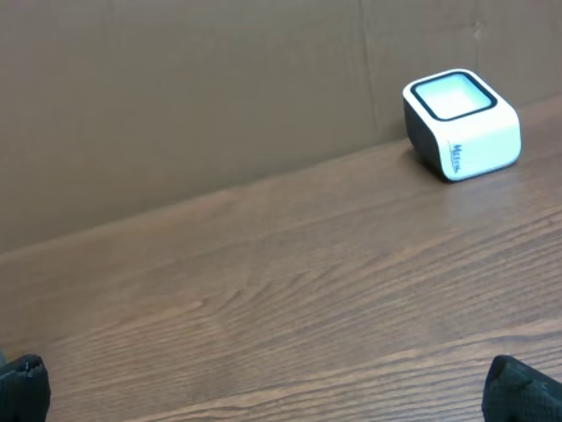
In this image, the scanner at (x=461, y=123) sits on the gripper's right.
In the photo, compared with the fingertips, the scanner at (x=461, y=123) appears higher.
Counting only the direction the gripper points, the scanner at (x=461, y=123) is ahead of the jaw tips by 0.38 metres.
